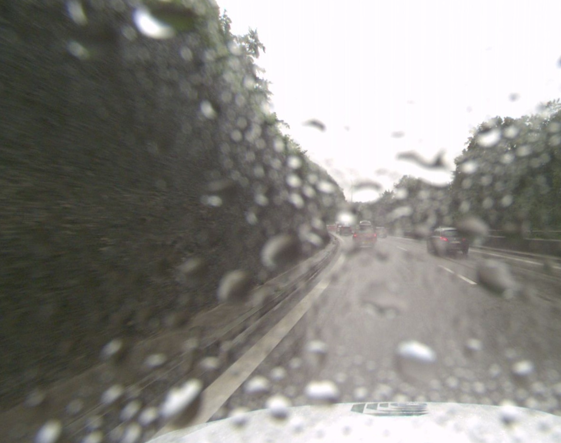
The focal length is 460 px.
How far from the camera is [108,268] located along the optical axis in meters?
6.00

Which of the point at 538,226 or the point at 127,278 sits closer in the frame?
the point at 127,278

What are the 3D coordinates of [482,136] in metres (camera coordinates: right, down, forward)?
(28.08, -11.74, 60.27)

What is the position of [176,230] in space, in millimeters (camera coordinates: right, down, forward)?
(-1569, 147, 8051)

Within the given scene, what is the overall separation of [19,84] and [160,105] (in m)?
3.58

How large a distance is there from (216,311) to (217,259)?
4.46ft

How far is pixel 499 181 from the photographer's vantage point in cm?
5654

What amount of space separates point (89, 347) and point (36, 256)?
1026mm

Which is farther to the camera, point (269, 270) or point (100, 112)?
point (269, 270)

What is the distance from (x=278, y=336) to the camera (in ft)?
22.2

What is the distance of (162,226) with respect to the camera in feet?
24.9

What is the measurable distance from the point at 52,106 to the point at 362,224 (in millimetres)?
27329

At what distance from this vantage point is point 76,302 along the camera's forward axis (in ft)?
17.4

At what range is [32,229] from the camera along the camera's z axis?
505cm

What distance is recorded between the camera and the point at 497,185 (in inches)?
2228

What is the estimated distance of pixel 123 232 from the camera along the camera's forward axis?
260 inches

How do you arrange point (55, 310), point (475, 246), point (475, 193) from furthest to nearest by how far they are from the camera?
1. point (475, 193)
2. point (475, 246)
3. point (55, 310)

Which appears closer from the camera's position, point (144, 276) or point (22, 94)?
point (22, 94)

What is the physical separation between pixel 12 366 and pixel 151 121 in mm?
5037

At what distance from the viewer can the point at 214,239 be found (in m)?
9.69

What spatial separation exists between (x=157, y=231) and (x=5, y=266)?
284 cm

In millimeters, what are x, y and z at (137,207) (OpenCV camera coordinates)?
(-1879, -188, 7036)

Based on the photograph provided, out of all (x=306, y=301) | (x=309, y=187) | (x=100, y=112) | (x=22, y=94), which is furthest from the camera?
(x=309, y=187)
